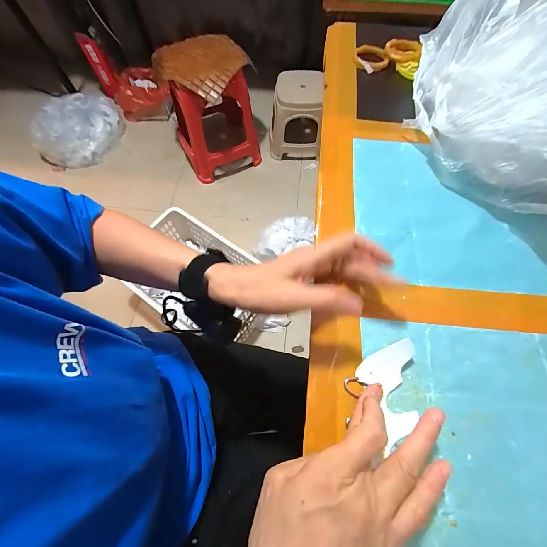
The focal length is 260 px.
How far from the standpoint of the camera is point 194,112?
3.335 feet

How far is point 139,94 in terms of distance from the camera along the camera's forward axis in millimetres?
1329

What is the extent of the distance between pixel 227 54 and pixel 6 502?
1.23m

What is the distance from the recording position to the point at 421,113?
0.35 meters

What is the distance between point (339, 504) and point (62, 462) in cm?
18.4

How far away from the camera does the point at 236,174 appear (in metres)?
1.33

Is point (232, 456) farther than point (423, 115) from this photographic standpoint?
Yes

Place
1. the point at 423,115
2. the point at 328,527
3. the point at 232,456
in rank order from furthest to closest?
the point at 232,456
the point at 423,115
the point at 328,527

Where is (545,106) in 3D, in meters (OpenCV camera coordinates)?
(0.274, -0.168, 0.263)

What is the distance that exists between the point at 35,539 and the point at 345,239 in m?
0.28

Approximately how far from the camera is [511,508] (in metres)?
0.21

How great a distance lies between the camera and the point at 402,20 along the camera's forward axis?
1.10 metres

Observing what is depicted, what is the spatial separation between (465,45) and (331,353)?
46.1cm

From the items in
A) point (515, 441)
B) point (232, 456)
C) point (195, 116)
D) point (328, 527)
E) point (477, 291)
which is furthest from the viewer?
point (195, 116)

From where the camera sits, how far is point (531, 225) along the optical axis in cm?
32.1

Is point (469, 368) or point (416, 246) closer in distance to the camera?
point (469, 368)

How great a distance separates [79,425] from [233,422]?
10.44 inches

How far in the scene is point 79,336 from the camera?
0.23 m

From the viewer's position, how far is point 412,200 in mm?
337

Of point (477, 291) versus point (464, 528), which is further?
point (477, 291)

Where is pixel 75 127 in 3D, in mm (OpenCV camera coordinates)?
(-953, -706, 1257)

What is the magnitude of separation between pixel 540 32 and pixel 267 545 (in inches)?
21.13

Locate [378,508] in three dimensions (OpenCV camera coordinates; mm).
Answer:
(68, 152, 169)
